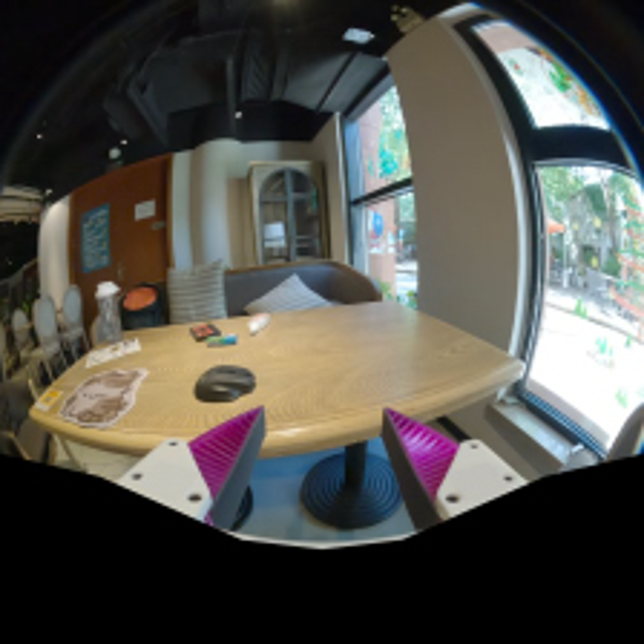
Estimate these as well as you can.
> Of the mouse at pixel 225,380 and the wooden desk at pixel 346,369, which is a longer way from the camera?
the wooden desk
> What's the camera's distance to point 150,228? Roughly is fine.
2559 millimetres
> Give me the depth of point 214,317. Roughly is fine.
1601 millimetres
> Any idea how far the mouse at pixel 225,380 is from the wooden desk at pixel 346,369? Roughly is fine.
235 millimetres
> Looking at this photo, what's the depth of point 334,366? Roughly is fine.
513 millimetres
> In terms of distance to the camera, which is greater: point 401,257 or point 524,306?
point 401,257
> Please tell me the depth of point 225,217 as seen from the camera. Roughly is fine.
2672 millimetres
